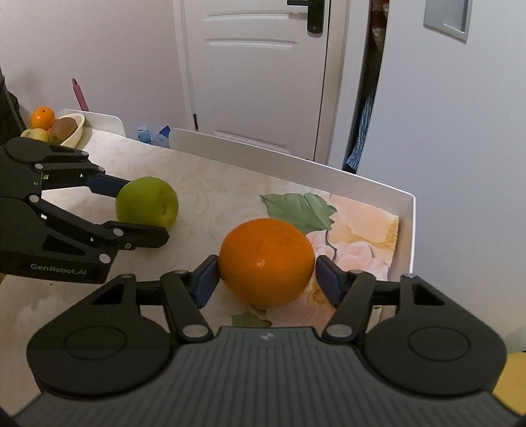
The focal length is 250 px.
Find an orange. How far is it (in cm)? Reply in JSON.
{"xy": [265, 261], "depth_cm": 11.6}
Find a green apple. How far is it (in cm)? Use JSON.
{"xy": [147, 200], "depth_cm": 16.6}
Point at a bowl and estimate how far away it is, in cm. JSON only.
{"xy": [72, 141], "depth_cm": 29.5}
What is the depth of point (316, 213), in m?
0.217
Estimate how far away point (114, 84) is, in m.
0.892
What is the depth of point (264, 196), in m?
0.236
